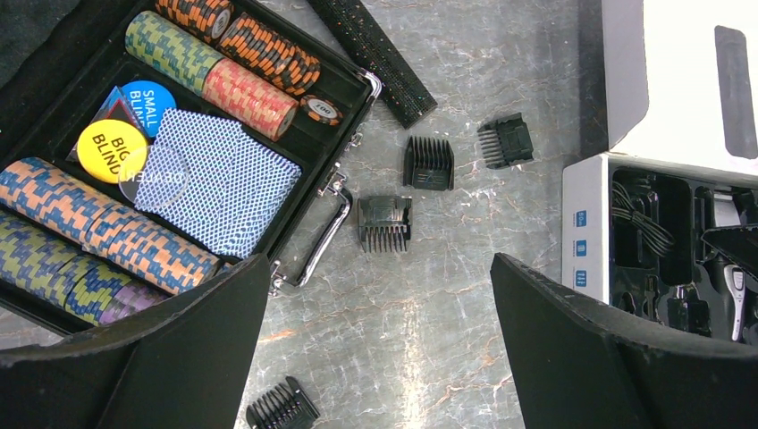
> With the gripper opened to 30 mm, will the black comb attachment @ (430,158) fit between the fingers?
no
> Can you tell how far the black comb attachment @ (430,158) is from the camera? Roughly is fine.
37 cm
